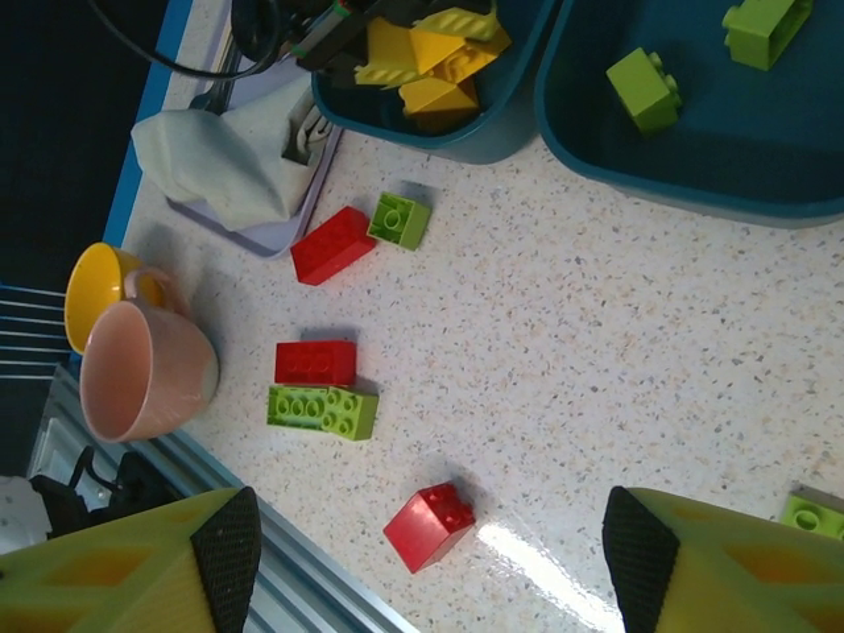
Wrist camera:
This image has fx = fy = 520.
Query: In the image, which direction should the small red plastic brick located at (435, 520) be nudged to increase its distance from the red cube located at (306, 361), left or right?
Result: Right
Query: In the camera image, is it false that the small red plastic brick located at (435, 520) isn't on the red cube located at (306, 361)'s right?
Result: Yes
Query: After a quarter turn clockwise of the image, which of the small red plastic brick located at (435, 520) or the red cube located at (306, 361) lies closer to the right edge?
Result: The red cube
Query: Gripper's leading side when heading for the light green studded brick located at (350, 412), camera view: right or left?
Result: Left
